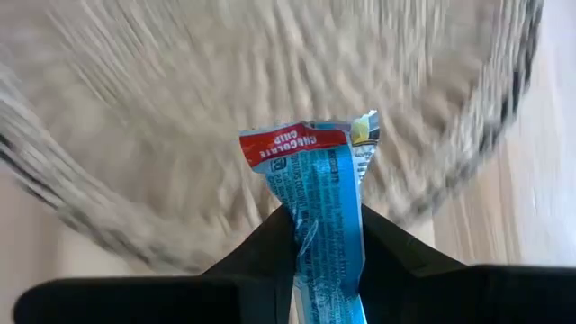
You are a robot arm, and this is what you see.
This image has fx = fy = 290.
Operator: What is the depth value of the surface at (410,113)?
Robot: 0.179 m
Operator: Along the viewing direction, how far away is the surface at (454,51)?
Robot: 0.185 m
Operator: Next, the distance between the surface at (205,192) and the surface at (183,87).
Robot: 0.065 m
